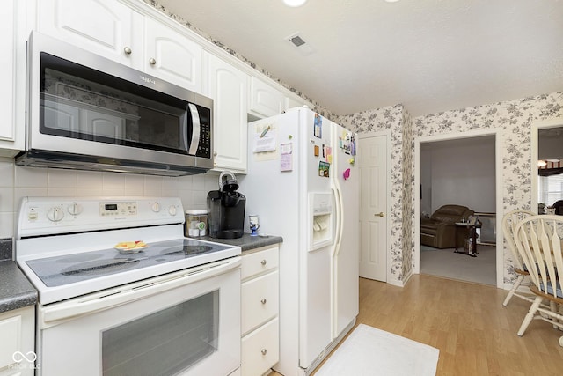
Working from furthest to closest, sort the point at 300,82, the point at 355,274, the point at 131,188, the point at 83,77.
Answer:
the point at 300,82 → the point at 355,274 → the point at 131,188 → the point at 83,77

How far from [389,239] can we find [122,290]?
10.8 feet

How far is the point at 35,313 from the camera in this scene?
0.76 meters

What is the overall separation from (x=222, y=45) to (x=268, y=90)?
0.53 m

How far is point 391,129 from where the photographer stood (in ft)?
11.4

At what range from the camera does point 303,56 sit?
2.26 m

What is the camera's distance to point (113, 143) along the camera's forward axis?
3.73 ft

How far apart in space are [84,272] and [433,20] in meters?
2.46

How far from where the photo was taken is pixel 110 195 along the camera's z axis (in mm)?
1437

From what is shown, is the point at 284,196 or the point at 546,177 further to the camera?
the point at 546,177

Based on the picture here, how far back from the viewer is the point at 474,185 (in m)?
6.71

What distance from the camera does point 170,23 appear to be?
1421 mm

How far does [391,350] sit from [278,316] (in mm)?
970

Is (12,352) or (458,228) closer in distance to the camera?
(12,352)

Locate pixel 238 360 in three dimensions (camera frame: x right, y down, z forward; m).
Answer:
(-0.23, 0.93, 1.37)

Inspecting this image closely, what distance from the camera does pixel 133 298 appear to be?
0.91 meters

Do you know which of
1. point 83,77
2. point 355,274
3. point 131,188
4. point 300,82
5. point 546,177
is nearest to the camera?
point 83,77

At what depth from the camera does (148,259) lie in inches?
44.5

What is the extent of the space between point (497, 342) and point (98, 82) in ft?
10.4

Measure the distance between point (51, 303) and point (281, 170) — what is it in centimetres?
125

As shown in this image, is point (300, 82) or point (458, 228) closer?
point (300, 82)

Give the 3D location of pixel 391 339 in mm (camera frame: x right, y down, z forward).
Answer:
(899, 1232, 2074)

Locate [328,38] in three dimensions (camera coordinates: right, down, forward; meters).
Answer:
(0.36, -1.16, 1.97)
